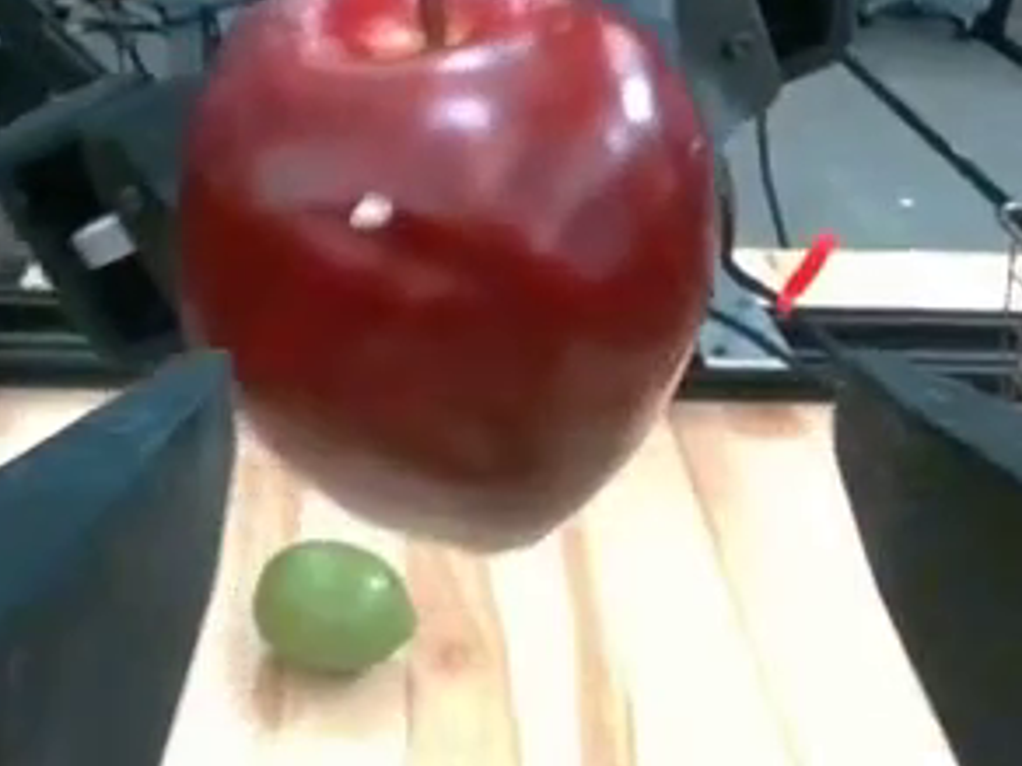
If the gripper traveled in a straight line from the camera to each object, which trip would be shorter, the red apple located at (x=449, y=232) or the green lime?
The red apple

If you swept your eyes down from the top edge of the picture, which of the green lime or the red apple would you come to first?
The red apple

